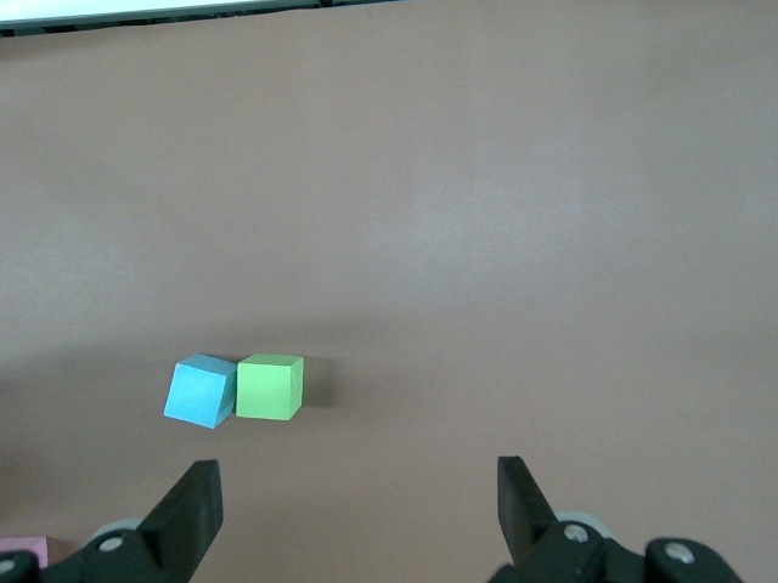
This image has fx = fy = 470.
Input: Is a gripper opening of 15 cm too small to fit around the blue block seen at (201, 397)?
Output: No.
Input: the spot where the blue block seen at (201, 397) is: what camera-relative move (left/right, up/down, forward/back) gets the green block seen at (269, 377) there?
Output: 7.6 cm left, 2.4 cm down, 0.4 cm forward.
